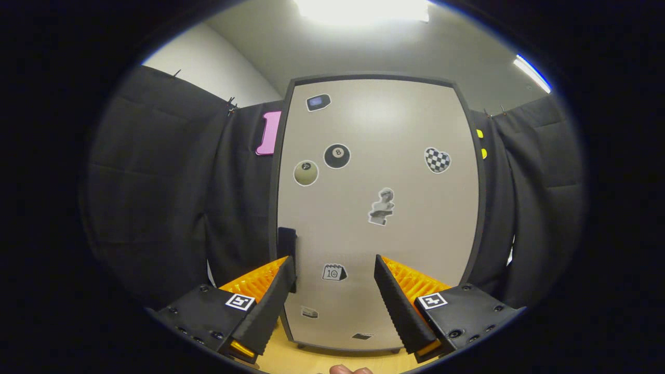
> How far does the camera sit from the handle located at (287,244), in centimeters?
It's roughly 24.9 cm from the lens.
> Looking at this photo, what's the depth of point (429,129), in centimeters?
I'd estimate 24.1 cm.
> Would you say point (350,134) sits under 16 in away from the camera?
yep
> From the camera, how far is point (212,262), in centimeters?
About 95.3 cm.
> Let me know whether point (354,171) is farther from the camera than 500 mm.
nope
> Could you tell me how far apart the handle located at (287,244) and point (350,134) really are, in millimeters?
Straight line: 238 mm.
